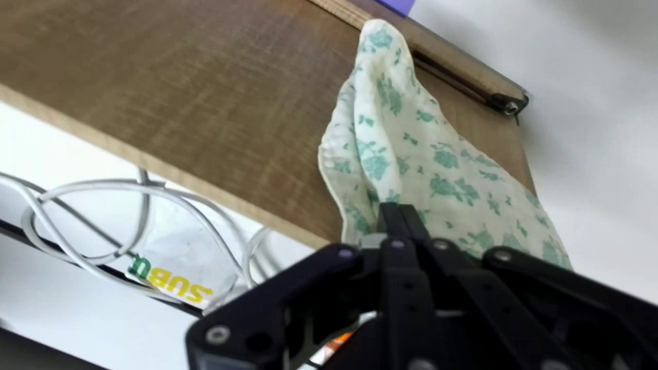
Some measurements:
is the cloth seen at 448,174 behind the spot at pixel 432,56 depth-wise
no
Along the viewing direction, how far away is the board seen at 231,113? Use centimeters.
18.8 centimeters
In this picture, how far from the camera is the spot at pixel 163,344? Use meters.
0.522 meters
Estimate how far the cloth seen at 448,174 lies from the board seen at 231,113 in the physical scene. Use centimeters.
11.6 centimeters
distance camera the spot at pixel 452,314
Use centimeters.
9.8 centimeters
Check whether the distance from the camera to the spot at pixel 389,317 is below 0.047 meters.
no
